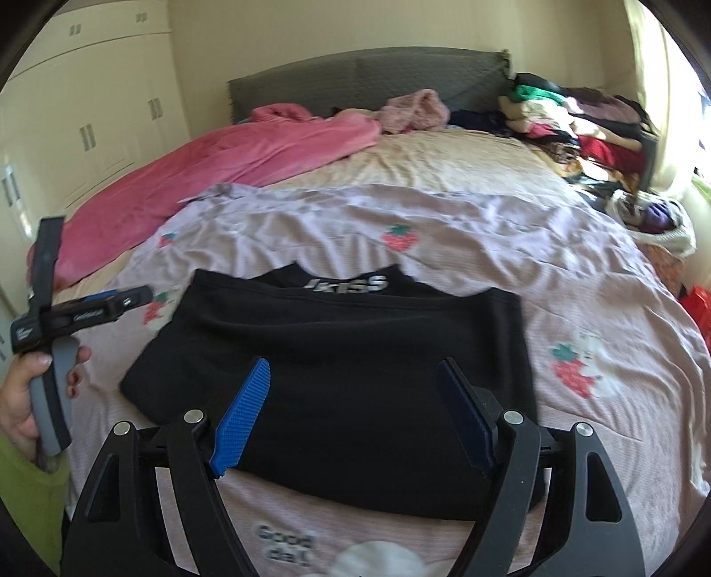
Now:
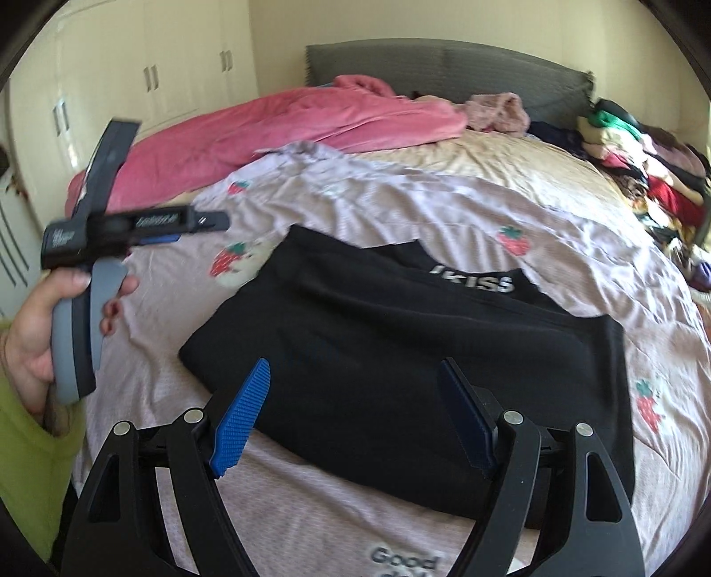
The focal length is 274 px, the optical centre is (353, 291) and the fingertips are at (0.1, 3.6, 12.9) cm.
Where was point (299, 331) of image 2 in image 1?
[195, 356]
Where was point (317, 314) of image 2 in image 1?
[207, 341]
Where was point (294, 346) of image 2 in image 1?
[191, 369]
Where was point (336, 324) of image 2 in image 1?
[220, 346]
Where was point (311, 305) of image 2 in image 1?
[204, 334]
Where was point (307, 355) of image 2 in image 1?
[200, 374]
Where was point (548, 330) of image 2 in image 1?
[415, 318]
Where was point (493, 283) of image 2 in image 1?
[362, 285]
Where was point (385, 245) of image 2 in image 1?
[270, 271]
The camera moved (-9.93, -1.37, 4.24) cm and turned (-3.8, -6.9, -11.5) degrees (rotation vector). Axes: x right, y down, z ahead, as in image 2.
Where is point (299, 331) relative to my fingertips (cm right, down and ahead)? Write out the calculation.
Match in image 1: (195, 356)
Lens distortion: too large to triangulate
Depth by eye: about 22.6 cm
Right of the camera = (x - centre x) * depth / focal length = (299 - 353) * 22.6 / 274 = -4.5 cm
Down from the camera = (y - centre y) * depth / focal length = (331 - 291) * 22.6 / 274 = 3.3 cm
From the fingertips = (right, down, depth) - fingertips = (-4.5, 3.3, 22.6) - (0.1, 3.6, 12.9) = (-4.6, -0.3, 9.7) cm
Would the fingertips close on that exact spot? no
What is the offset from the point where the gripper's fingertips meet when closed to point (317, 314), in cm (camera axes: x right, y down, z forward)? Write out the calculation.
Match in image 1: (207, 341)
Lens distortion: too large to triangulate
Depth by eye: about 23.8 cm
Right of the camera = (x - centre x) * depth / focal length = (317 - 353) * 23.8 / 274 = -3.1 cm
Down from the camera = (y - centre y) * depth / focal length = (314 - 291) * 23.8 / 274 = 2.0 cm
From the fingertips = (right, down, depth) - fingertips = (-3.1, 2.0, 23.8) - (0.1, 3.6, 12.9) = (-3.2, -1.6, 10.9) cm
Would the fingertips close on that exact spot? no
